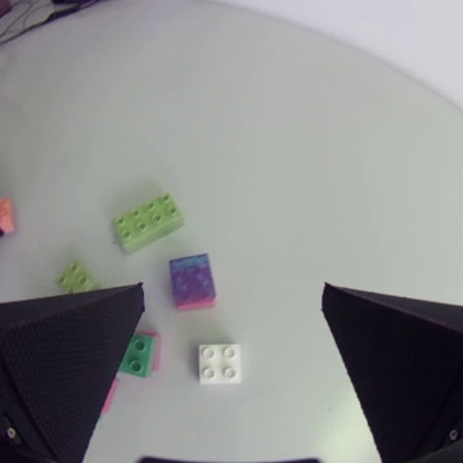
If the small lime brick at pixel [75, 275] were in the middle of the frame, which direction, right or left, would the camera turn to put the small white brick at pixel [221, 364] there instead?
right
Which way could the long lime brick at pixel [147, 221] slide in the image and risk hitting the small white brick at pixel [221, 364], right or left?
right
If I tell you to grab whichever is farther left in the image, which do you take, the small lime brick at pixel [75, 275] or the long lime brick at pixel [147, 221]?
the small lime brick
